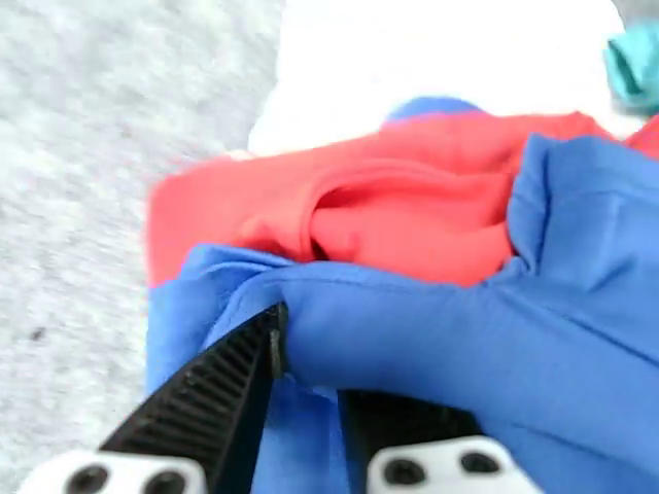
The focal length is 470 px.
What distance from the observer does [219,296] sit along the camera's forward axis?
14.2cm

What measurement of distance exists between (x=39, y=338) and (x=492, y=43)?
0.639ft

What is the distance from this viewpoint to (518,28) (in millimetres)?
151

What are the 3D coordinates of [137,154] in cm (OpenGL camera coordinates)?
(-6.3, 3.0, -16.5)

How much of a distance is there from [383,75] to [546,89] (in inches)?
2.07

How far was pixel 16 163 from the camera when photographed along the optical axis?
0.166 meters

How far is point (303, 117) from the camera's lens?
0.159m

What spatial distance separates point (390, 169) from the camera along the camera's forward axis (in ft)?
0.435

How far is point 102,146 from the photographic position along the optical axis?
0.539 feet

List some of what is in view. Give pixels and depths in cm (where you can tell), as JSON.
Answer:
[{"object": "red shirt", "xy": [392, 221], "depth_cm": 13.3}, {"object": "blue shirt", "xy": [462, 330]}]

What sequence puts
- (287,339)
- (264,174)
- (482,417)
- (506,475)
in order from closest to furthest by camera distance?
(506,475)
(482,417)
(287,339)
(264,174)

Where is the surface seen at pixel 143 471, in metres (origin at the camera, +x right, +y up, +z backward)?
(-0.026, -0.035, -0.071)

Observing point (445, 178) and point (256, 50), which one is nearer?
point (445, 178)

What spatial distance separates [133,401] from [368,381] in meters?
0.124

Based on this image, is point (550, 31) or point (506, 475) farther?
point (550, 31)

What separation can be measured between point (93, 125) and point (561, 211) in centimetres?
15.0

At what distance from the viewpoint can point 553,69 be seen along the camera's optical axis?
0.498ft

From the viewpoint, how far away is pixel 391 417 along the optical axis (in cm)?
8.7
